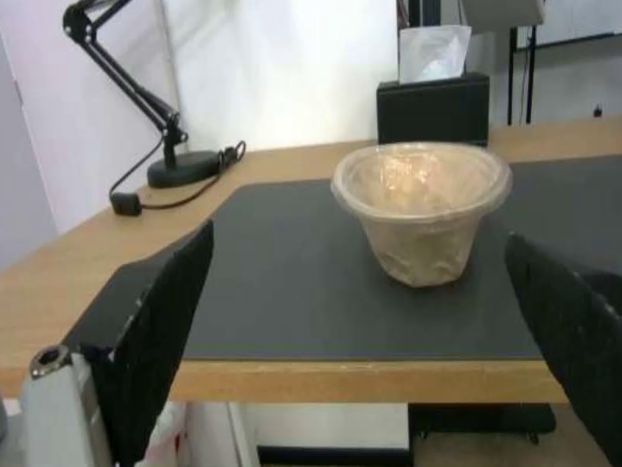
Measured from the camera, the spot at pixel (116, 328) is 8.3 cm away.
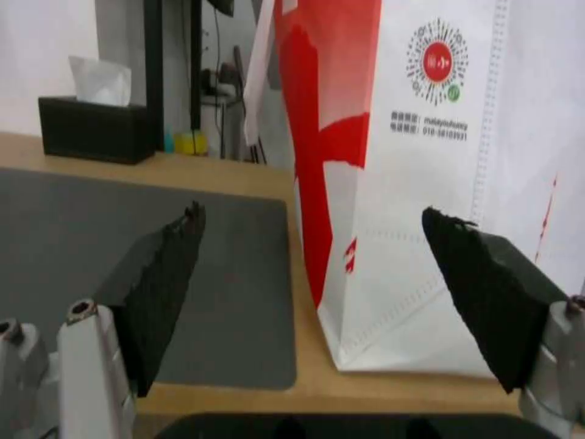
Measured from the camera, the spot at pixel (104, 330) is 7.2 cm away.
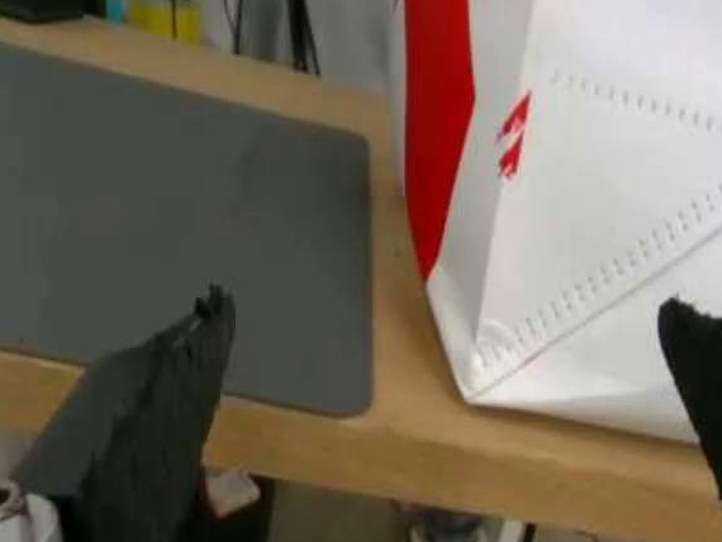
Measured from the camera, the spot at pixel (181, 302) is 25.4 cm away.
